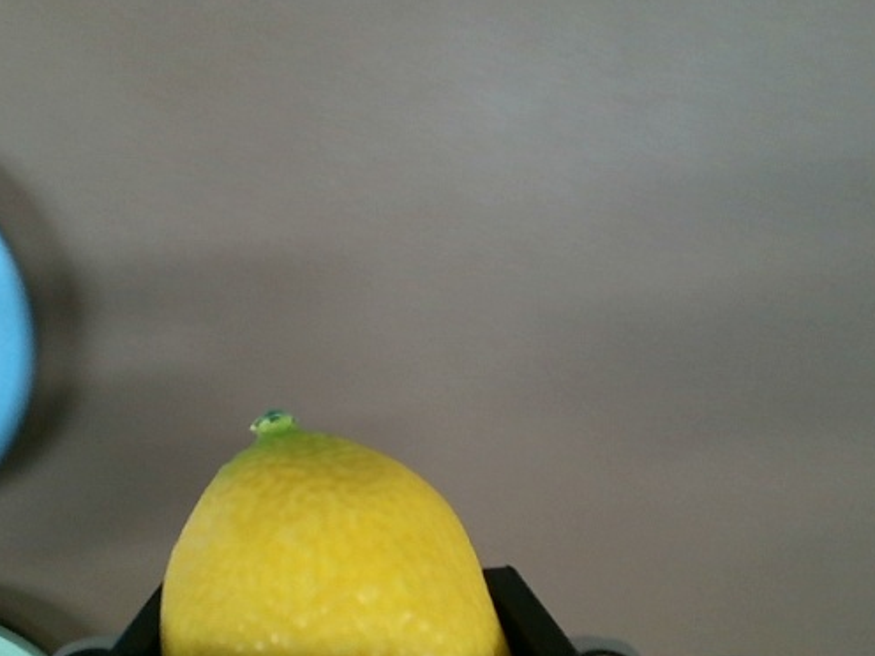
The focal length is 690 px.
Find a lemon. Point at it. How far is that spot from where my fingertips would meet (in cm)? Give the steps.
Where the fingertips would meet: at (351, 582), depth ≈ 16.4 cm
Lemon: at (330, 626), depth ≈ 10.1 cm
Forward = object depth - fingertip depth = 10.1 - 16.4 = -6.3 cm
Right of the fingertips ≈ 0.1 cm
Down from the fingertips ≈ -1.6 cm
Straight-line distance = sqrt(forward^2 + right^2 + down^2) = sqrt((-6.3)^2 + 0.1^2 + (-1.6)^2) = 6.5 cm
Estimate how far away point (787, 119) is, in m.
0.33
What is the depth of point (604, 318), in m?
0.34
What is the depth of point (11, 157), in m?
0.30
